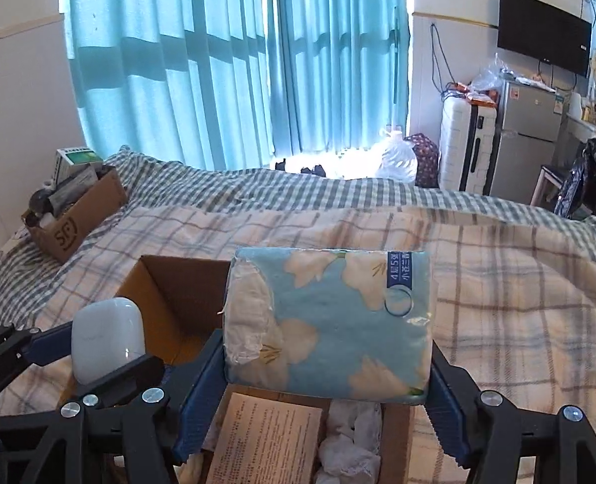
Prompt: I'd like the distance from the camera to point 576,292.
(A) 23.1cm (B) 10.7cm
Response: A

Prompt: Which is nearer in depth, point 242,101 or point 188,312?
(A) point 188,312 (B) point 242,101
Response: A

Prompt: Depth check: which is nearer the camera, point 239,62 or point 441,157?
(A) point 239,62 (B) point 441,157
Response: A

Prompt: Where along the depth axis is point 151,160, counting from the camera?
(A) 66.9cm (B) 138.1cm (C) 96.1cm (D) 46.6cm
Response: A

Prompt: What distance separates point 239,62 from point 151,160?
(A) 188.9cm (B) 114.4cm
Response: B

